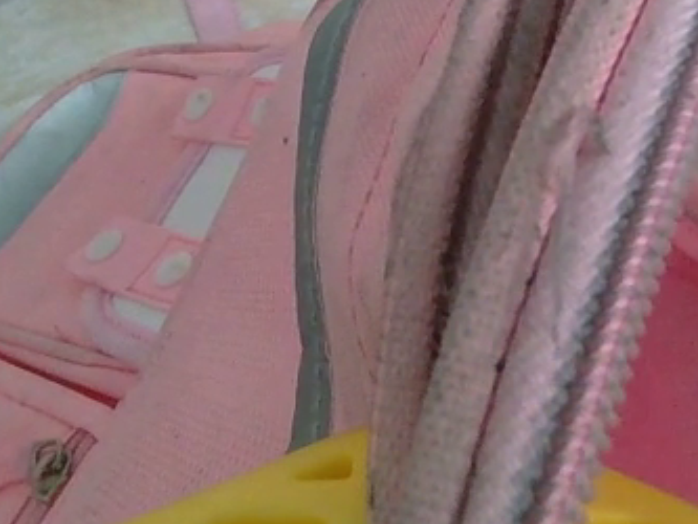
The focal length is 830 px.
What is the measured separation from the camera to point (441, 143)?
75 mm

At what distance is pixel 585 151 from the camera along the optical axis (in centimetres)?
6.0

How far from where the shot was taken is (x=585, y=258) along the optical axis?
59mm

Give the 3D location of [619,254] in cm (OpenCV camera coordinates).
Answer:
(2.0, -0.1, 5.9)

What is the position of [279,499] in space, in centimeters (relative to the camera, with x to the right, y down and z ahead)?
(-0.6, 2.1, 7.8)

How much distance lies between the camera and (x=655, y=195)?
6.0 cm

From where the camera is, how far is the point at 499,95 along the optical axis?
7.4 cm

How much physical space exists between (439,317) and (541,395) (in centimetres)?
1.5

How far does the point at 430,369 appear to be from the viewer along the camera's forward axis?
0.071m

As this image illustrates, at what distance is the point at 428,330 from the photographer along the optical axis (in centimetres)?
7.2

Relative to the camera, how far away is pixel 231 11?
49.4 centimetres

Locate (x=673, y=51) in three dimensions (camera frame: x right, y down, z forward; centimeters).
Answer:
(2.5, -1.6, 6.1)

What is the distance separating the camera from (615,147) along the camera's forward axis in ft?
0.197

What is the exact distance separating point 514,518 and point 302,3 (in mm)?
473
